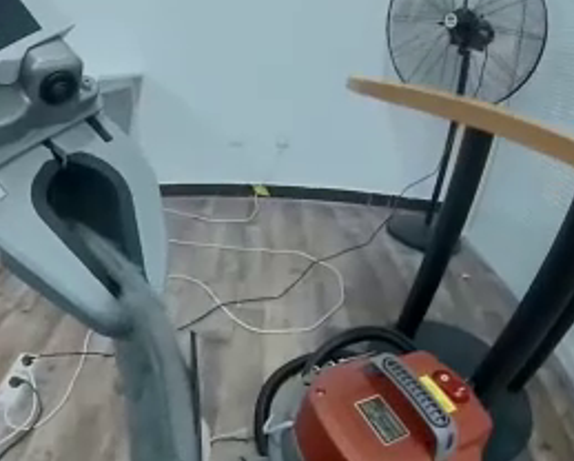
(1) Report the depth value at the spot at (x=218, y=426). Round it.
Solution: 2 feet.
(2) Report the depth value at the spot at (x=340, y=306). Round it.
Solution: 4 feet.
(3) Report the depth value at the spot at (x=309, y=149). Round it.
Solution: 7 feet.
